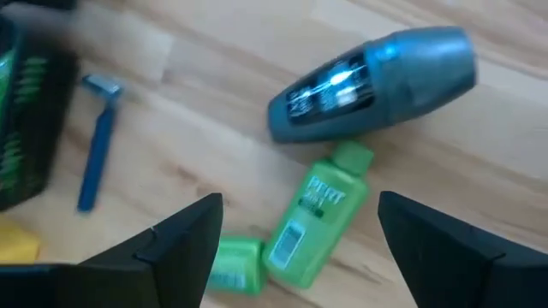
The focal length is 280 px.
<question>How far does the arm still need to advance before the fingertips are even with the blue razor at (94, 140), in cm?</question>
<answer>About 11.3 cm.</answer>
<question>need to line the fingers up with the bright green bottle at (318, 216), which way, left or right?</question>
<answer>Right.</answer>
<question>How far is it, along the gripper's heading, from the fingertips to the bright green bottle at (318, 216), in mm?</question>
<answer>About 44 mm.</answer>
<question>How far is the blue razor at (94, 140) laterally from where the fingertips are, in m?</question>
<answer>Left by 0.158 m.</answer>
